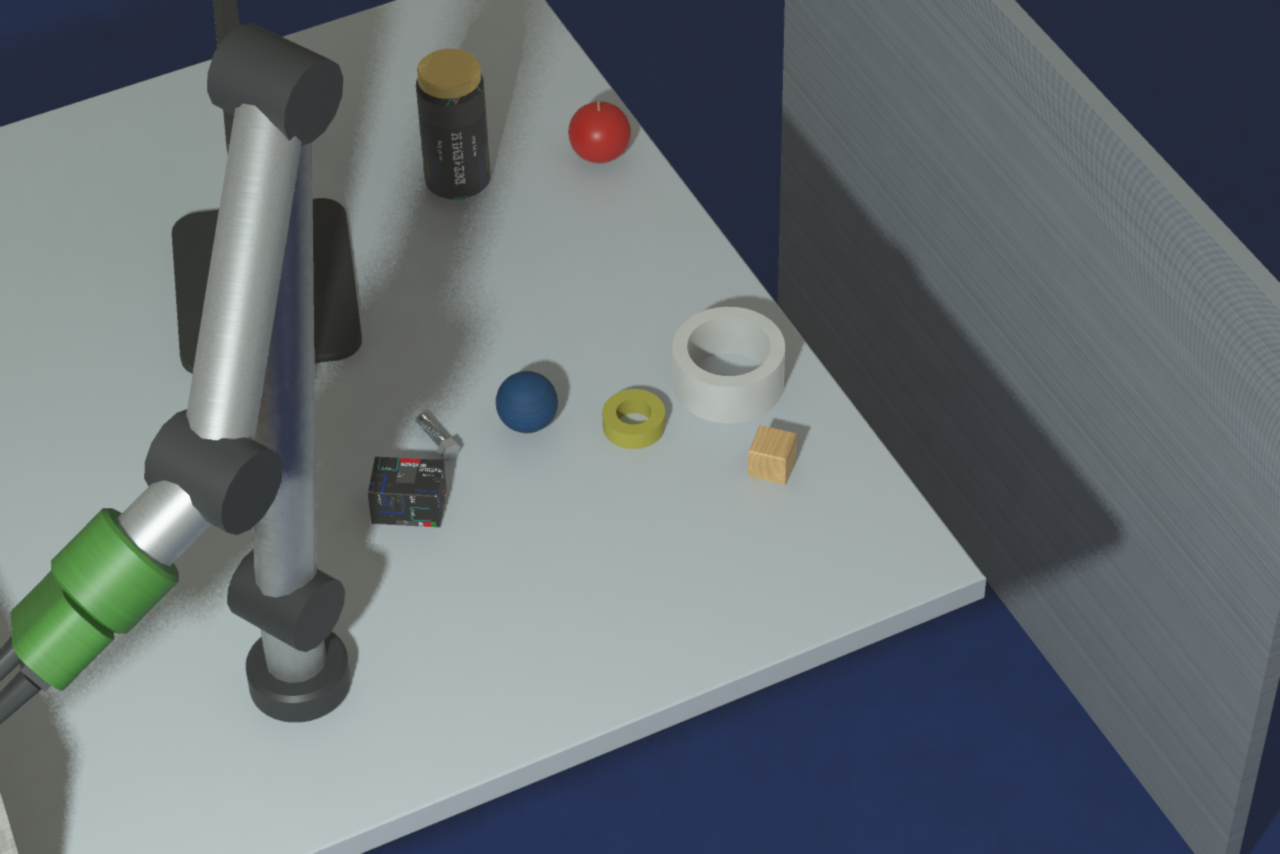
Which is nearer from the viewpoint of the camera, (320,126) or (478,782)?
(320,126)

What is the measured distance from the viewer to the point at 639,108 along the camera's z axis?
403.1cm

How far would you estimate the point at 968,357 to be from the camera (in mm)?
3277

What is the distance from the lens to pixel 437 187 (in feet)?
9.494

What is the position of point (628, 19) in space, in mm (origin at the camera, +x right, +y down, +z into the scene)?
(-16, -573, 4161)

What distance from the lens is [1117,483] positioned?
3.044 m

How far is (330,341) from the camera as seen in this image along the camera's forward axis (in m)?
2.761

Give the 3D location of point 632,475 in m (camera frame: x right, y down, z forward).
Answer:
(-0.007, 0.043, 2.653)

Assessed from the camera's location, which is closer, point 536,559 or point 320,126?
point 320,126

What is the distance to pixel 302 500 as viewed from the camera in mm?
2318

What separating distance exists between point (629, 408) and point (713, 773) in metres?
0.698

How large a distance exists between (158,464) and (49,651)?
0.148m

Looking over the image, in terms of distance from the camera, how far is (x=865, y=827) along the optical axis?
3.213 m

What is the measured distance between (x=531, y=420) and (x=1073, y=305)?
25.44 inches

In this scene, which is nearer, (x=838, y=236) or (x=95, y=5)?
(x=838, y=236)

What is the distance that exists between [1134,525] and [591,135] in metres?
0.692

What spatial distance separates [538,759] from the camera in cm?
244.1
